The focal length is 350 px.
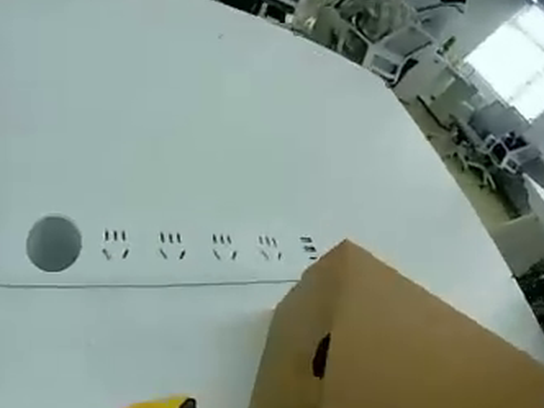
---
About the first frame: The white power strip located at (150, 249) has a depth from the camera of 9 inches.
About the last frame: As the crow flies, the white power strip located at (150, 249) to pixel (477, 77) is 209 inches.
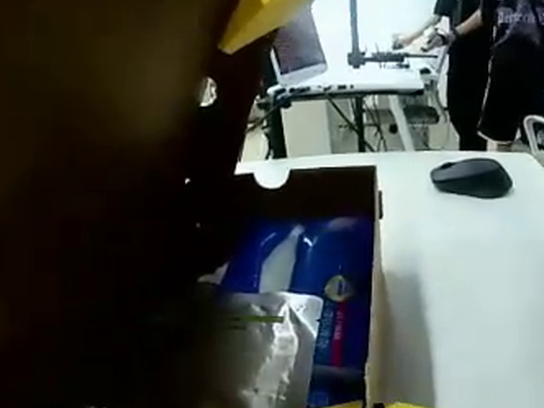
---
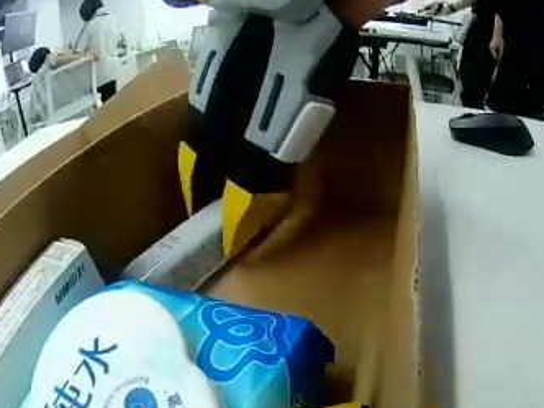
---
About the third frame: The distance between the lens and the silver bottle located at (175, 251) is 7 inches.
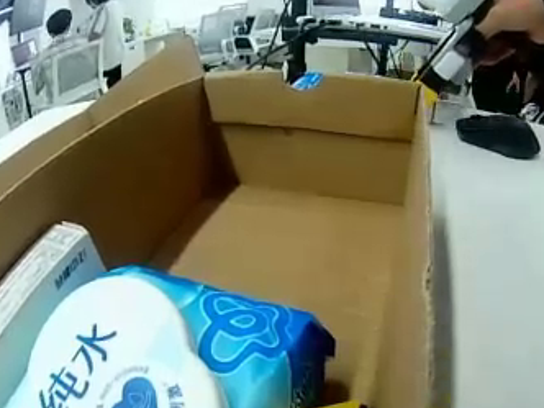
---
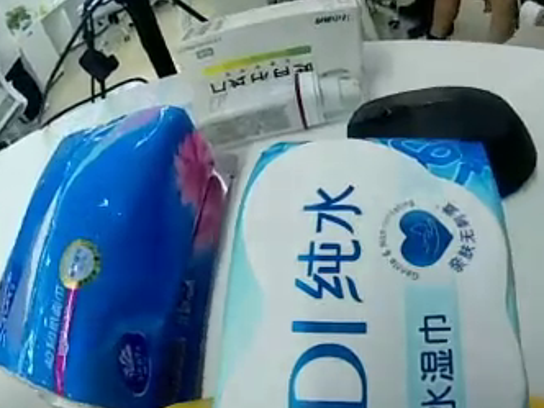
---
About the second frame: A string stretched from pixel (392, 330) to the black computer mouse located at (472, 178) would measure 9 inches.
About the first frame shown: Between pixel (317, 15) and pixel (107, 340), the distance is 121 inches.
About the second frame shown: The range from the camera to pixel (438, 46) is 62 inches.
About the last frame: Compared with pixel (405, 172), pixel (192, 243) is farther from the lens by 3 inches.
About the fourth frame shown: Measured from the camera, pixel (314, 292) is 7 inches away.
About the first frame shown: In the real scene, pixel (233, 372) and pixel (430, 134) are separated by 156 inches, point to point.
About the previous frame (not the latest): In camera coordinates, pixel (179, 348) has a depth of 3 inches.
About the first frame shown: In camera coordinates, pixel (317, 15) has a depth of 106 inches.
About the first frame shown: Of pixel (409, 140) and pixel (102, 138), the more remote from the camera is pixel (409, 140).
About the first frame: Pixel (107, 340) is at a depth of 7 inches.
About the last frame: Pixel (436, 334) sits 3 inches from the camera.
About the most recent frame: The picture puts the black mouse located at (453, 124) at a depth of 6 inches.
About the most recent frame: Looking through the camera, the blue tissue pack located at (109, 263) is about 5 inches away.
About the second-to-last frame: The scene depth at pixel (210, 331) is 4 inches.
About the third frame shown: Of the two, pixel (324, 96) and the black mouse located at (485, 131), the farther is the black mouse located at (485, 131).
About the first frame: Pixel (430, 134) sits 142 inches from the camera.
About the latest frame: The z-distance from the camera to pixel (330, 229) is 3 inches.
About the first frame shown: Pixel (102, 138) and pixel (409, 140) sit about 23 inches from each other.
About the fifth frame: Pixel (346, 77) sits 8 inches from the camera.
